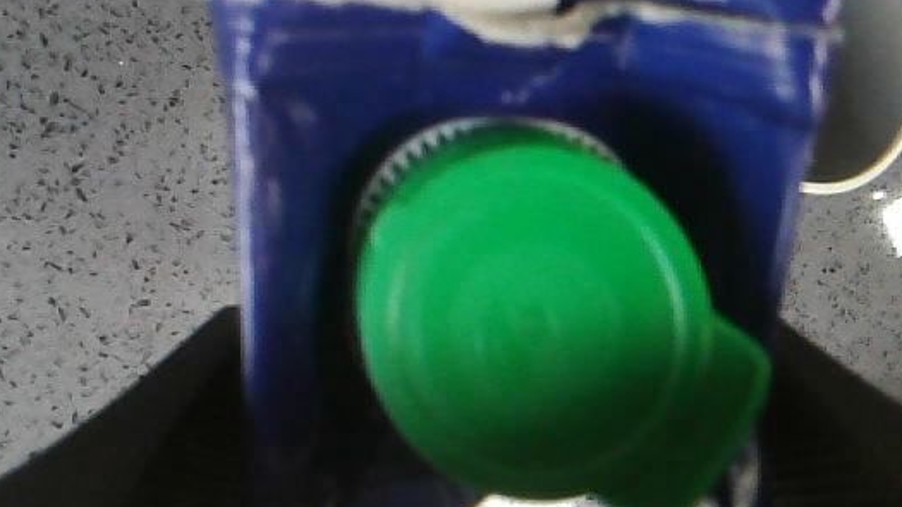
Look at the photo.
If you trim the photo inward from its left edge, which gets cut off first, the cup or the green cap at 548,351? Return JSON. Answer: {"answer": "the green cap"}
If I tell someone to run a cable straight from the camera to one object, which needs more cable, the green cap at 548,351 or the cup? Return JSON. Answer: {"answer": "the cup"}
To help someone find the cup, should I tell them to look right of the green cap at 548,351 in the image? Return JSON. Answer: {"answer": "yes"}
